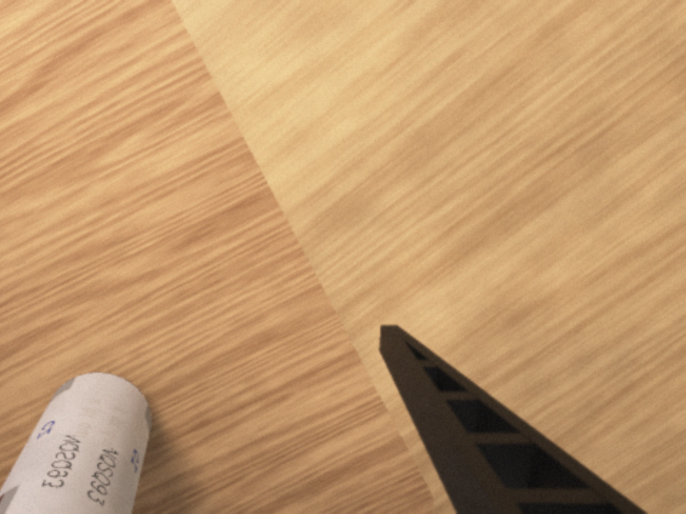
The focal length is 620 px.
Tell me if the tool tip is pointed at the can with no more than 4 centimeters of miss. Nope
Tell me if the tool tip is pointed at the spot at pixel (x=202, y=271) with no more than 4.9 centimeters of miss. Yep
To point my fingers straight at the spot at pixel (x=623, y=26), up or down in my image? Up
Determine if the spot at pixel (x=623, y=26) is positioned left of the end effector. Nope
